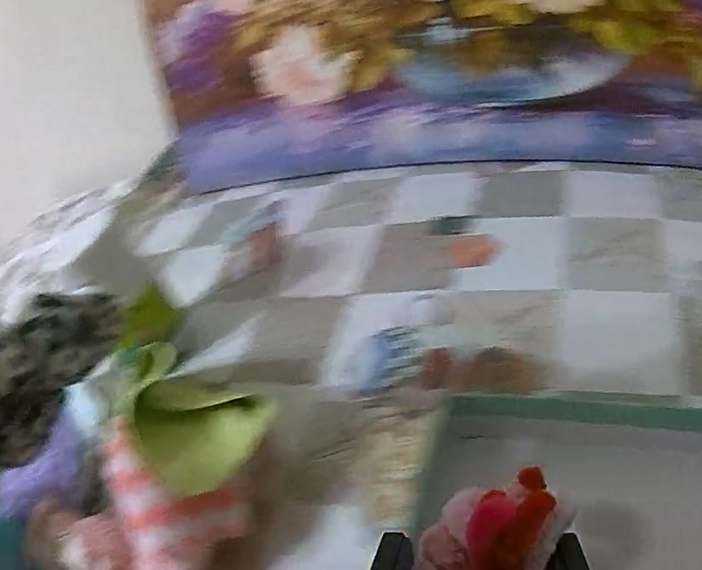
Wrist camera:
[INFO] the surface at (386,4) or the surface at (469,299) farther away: the surface at (386,4)
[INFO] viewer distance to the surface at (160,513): 19 centimeters
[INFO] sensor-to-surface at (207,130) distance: 48 centimeters
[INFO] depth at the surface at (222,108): 46 centimeters
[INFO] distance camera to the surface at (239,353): 32 centimeters
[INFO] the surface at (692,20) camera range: 29 centimeters
